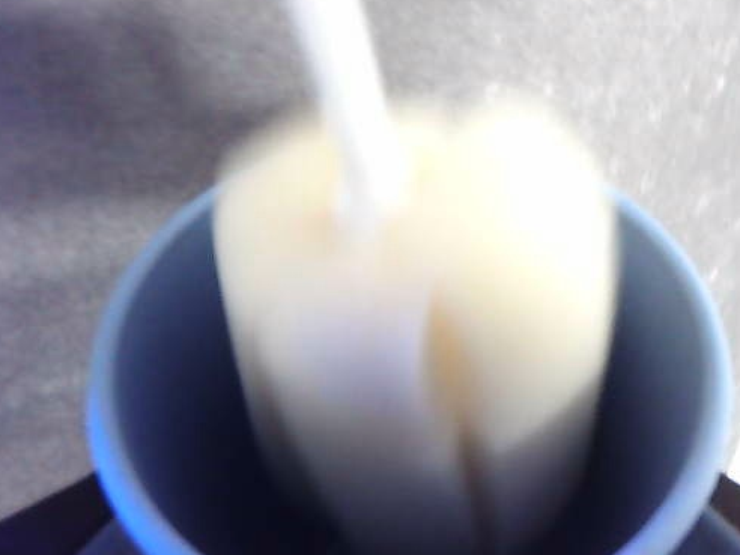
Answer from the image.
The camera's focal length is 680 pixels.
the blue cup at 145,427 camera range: 9 cm
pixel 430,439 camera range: 10 cm
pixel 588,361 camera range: 10 cm
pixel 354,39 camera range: 17 cm
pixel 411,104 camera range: 19 cm
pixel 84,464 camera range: 16 cm
